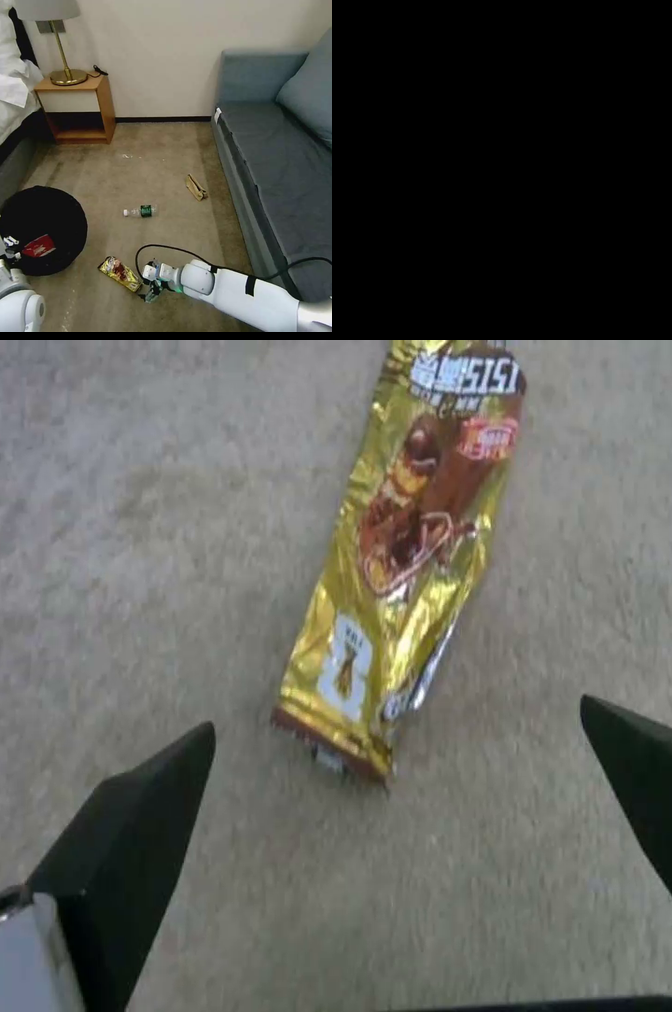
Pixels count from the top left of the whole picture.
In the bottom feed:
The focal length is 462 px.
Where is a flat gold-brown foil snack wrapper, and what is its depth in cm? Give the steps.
Position in the image: (399, 563)
Edges: (334, 527), (482, 575)
Span in the image = √((482 − 334)² + (575 − 527)²) = 156 px
Real span ≈ 6.6 cm
Depth = focal length × real span ÷ span in the image = 462 × 6.6 ÷ 156 = 19.5 cm
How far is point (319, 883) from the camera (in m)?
0.174
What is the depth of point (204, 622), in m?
0.196
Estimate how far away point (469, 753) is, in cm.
19.3
